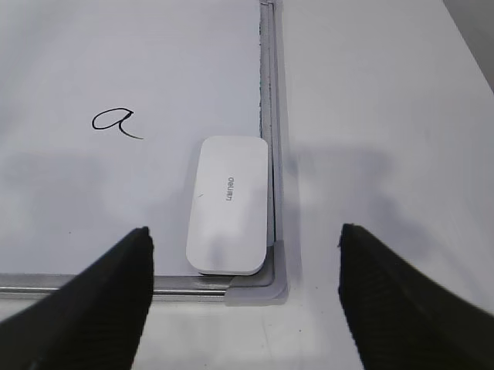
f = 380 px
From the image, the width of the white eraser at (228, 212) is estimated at 0.06 m.
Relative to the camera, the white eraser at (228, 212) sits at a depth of 0.30 m.
